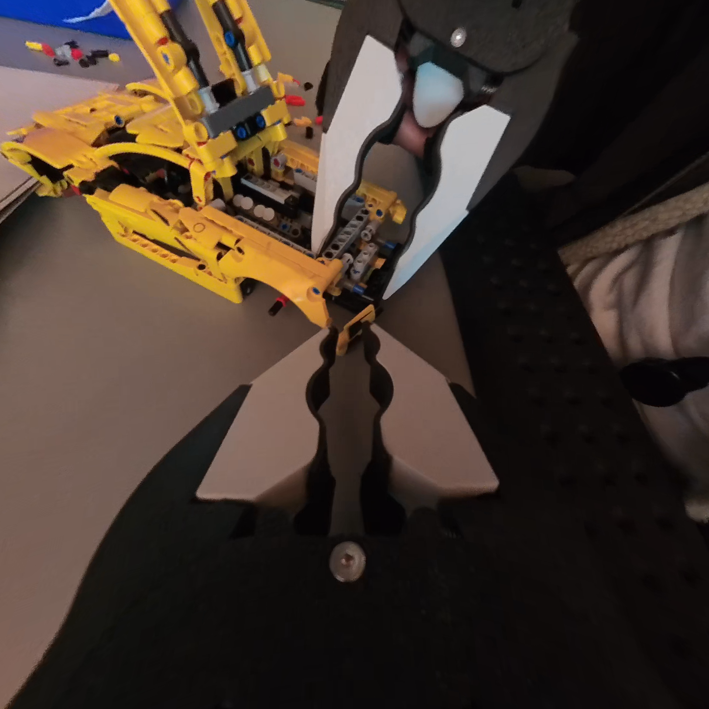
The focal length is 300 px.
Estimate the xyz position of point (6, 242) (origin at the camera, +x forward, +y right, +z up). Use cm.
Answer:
(19.2, -22.4, 7.2)

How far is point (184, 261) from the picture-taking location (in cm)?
19.0

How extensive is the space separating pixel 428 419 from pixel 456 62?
15.8 centimetres

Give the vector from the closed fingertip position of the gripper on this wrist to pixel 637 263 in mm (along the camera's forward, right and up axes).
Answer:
(77, 218, 56)

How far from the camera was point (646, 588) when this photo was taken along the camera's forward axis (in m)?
0.137

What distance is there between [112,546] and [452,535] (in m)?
0.066

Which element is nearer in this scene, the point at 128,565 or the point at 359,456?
the point at 128,565

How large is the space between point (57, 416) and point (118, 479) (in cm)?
4.8

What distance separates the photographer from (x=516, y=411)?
174mm

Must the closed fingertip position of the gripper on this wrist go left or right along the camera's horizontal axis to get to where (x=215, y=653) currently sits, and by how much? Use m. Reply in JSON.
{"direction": "left", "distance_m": 0.019}

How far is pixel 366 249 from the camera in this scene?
0.192m

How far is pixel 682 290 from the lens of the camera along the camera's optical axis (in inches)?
7.62

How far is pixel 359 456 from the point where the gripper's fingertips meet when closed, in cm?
7.2

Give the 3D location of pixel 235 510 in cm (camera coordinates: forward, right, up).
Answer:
(6.1, -2.4, -3.2)

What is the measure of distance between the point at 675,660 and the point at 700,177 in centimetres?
24.7

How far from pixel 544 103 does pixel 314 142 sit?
0.778ft

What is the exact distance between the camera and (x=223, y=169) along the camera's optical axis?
15.6cm

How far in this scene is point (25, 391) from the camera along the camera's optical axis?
0.501 ft

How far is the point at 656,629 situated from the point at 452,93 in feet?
0.868

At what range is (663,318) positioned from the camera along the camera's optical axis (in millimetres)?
199

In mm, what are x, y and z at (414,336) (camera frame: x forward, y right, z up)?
(209, 42, 13)

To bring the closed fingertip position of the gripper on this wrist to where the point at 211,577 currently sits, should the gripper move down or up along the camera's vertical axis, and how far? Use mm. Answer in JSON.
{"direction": "down", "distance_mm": 50}

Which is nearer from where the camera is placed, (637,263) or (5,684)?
(5,684)

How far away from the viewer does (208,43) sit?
1.201 ft

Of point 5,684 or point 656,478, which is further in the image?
point 656,478

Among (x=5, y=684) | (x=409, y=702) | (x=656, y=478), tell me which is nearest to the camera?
(x=409, y=702)

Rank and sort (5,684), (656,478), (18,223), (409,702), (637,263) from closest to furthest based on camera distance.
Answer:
(409,702)
(5,684)
(656,478)
(18,223)
(637,263)
